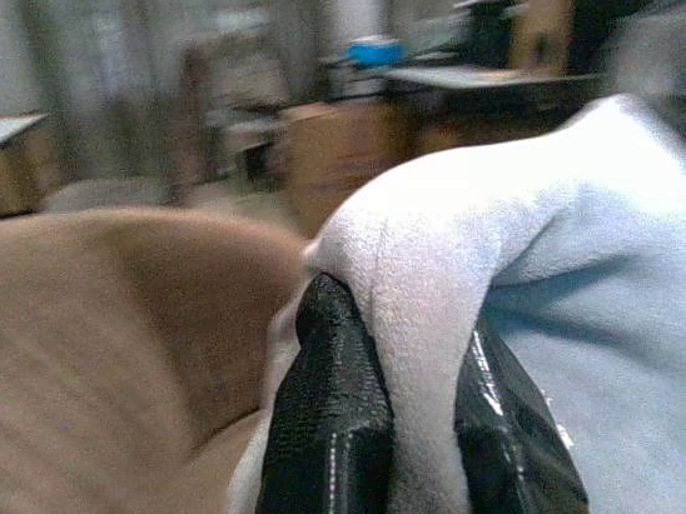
[INFO] nearer item, the spot at 553,179 vs the fabric located at 423,324: the fabric located at 423,324
[INFO] the spot at 408,357 range from camera: 6.3 cm
[INFO] the spot at 632,171 z distance from camera: 11.2 cm
[INFO] lens-to-spot at 362,267 distance: 7.2 cm
[INFO] the spot at 362,267 / the fabric located at 423,324 distance: 1.2 cm
[INFO] nearer to lens (the spot at 407,287 / the spot at 537,165): the spot at 407,287
[INFO] the spot at 634,181 z distance from camera: 10.9 cm
[INFO] direct distance the spot at 407,287–the spot at 553,179: 4.7 cm
